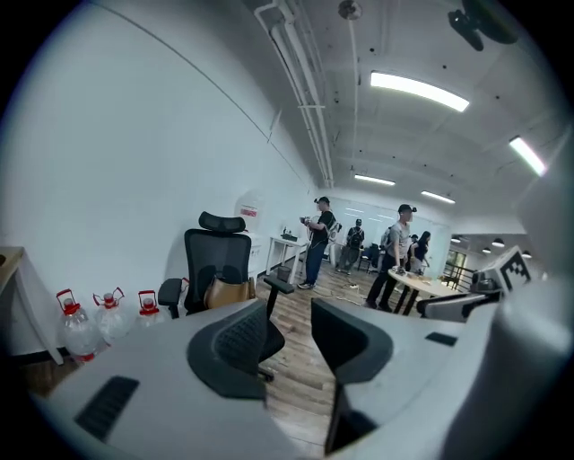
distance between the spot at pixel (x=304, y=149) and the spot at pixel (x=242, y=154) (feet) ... 7.0
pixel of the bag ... (x=228, y=292)
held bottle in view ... 0
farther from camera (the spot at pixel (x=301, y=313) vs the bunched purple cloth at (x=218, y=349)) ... not visible
